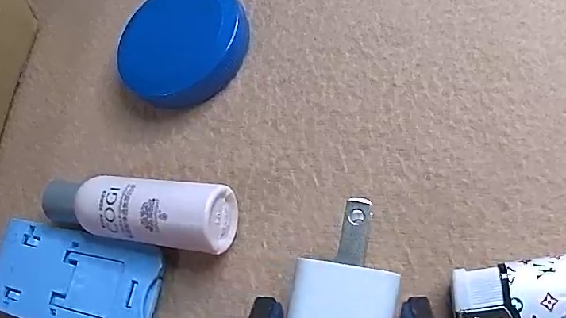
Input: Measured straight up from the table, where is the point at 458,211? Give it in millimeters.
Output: 0 mm
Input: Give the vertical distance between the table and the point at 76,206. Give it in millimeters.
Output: 17 mm
